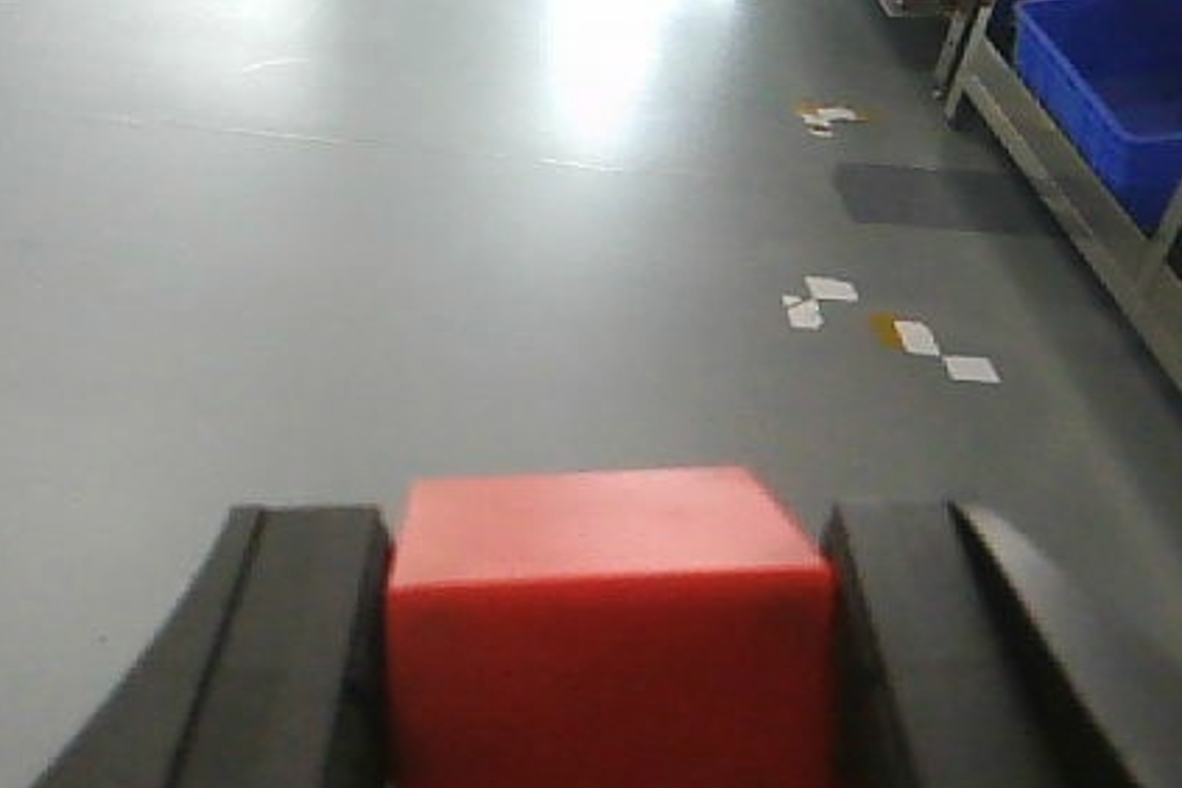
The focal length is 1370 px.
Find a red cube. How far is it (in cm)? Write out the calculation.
Pixel: (610, 641)
Opposite edges: (392, 706), (831, 700)
Apparent span = √((831 − 392)² + (706 − 700)²) = 439 px
Actual span ≈ 3.1 cm
Depth = focal length × actual span ÷ apparent span = 1370 × 3.1 ÷ 439 = 9.7 cm
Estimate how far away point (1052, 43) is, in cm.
205.6
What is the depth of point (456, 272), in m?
1.812
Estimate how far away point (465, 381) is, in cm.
163.9
